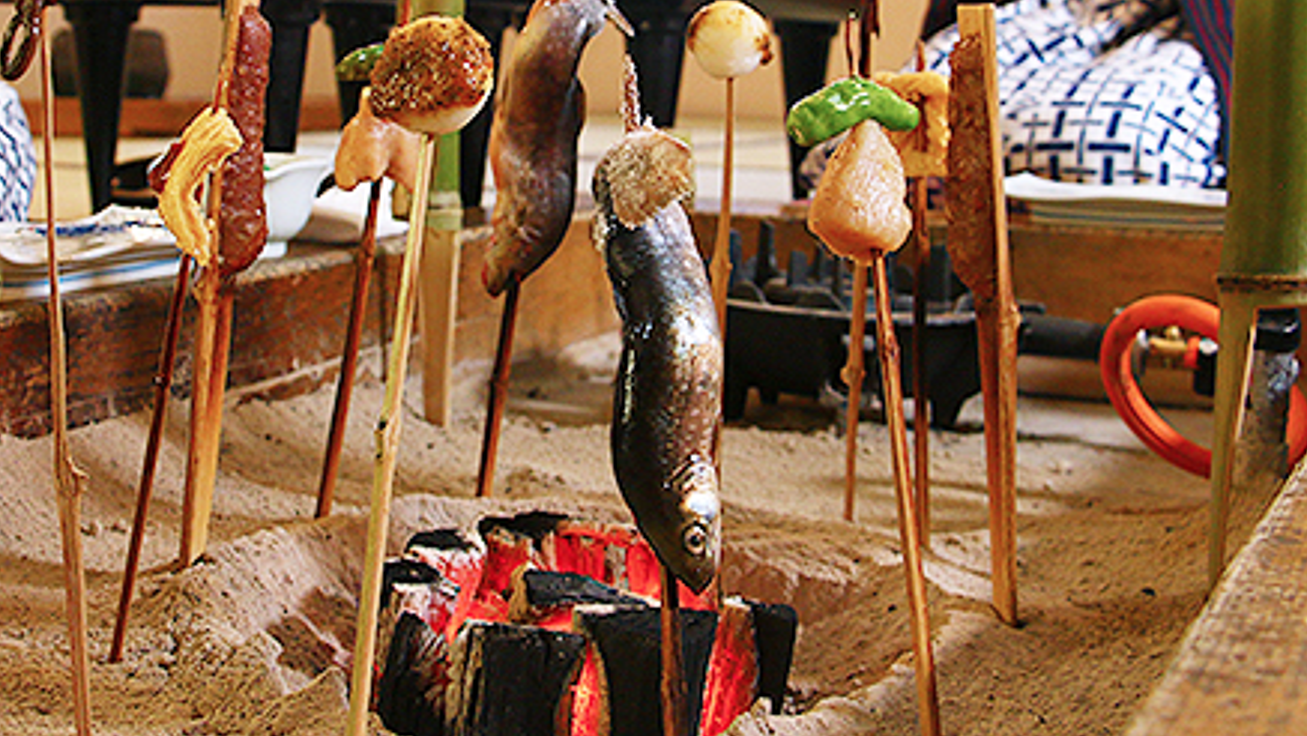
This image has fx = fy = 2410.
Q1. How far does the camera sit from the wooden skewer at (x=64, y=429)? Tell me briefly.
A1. Approximately 103.9 centimeters.

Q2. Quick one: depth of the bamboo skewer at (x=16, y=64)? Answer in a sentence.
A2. The depth is 101.7 centimeters.

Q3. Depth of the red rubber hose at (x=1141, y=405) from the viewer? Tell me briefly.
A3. Around 144.4 centimeters.

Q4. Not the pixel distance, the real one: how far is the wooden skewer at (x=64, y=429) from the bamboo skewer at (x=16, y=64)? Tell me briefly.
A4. Somewhere around 15.9 centimeters.

